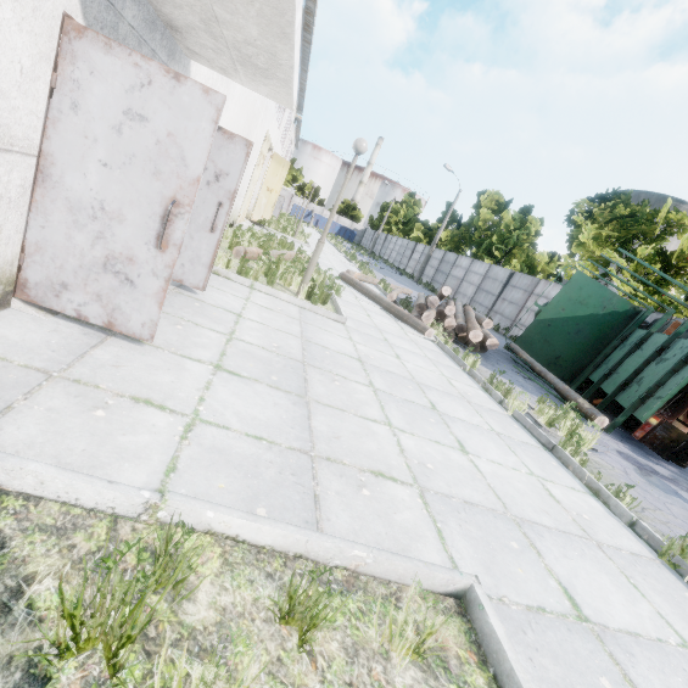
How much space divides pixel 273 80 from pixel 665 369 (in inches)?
395

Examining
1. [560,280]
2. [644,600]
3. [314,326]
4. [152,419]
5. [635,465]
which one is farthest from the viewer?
[560,280]

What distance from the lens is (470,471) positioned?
420 centimetres

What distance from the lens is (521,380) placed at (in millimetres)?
11061

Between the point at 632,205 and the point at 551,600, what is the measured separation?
2623cm

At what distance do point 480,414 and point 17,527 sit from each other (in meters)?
5.91

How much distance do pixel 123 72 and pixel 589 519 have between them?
239 inches

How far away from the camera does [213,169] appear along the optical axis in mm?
5191

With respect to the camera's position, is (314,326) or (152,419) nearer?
(152,419)

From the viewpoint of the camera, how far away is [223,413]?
125 inches

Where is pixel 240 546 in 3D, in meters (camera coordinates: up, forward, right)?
(-1.10, 2.08, -0.57)

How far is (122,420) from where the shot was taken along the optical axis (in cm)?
257

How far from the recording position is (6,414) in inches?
86.2

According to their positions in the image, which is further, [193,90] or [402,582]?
[193,90]

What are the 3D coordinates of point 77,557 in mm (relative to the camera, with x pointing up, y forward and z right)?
(-941, 1652, -1180)

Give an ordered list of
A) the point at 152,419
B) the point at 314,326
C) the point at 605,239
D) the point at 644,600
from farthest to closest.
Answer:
the point at 605,239 > the point at 314,326 > the point at 644,600 > the point at 152,419

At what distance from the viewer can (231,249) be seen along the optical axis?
10.6 metres

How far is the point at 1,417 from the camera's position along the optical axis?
2.16 metres

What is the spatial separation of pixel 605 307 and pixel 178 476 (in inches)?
590

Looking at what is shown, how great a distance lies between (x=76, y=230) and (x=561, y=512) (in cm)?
543

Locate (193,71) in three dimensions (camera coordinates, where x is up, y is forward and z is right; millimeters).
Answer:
(3874, 5500, -2159)

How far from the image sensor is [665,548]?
13.7 feet
